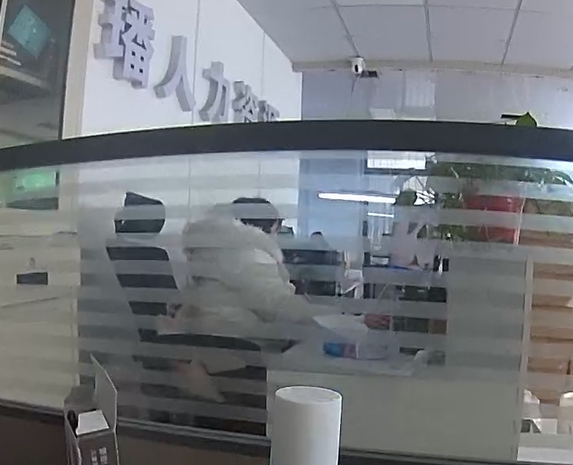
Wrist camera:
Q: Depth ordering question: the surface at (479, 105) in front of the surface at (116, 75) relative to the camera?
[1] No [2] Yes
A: 1
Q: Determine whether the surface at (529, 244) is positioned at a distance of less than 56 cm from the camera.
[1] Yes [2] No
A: 1
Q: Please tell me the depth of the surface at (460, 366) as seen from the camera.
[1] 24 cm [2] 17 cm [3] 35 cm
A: 3
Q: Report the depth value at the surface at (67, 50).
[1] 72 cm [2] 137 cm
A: 2
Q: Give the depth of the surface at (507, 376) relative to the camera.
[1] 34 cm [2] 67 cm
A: 1
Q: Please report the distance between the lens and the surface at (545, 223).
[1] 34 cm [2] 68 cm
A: 1
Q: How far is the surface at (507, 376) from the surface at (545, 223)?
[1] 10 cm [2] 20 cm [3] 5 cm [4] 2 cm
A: 1
